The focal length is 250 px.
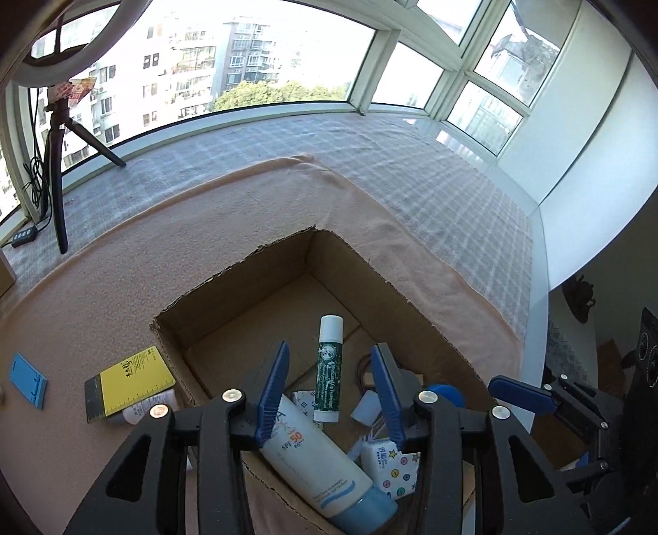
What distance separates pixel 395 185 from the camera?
0.456m

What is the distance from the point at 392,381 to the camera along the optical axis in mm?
86

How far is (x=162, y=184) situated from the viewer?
0.961 feet

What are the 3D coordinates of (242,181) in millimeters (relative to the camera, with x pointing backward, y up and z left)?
(-332, 143, 129)

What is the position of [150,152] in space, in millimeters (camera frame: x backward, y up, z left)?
(-327, 229, 323)

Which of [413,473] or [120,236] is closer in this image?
[413,473]

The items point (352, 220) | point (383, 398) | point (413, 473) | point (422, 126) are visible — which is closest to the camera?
point (383, 398)

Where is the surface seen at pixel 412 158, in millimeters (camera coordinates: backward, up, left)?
(-585, 319, -215)

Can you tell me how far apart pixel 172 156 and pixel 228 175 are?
13.9 cm

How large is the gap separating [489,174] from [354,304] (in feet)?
3.137

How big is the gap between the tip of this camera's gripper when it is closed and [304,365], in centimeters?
9.2

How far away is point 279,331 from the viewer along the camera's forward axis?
222mm

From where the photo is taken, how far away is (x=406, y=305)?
0.207m

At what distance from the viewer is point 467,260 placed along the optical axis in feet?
1.277

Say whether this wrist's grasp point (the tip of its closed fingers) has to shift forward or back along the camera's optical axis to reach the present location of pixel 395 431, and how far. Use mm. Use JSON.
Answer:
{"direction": "back", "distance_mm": 61}

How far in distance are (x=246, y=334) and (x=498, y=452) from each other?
204 millimetres

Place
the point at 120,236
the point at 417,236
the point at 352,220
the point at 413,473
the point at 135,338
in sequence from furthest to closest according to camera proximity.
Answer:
the point at 417,236 > the point at 352,220 > the point at 120,236 > the point at 135,338 > the point at 413,473

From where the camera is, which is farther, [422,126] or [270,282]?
[422,126]

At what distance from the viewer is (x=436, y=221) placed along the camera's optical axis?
0.423m

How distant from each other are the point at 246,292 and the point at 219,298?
0.028 m

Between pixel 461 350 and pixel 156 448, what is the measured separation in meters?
0.312

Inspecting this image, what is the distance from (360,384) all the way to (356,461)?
0.072m

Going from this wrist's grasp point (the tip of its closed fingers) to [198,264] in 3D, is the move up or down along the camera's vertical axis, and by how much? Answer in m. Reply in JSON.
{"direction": "up", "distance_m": 0.051}

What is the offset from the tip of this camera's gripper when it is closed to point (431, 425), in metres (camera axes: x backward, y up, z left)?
(0.068, -0.009, -0.031)

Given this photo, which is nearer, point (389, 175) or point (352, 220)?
point (352, 220)

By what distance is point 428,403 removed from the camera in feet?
0.235

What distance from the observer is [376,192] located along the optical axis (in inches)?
16.42
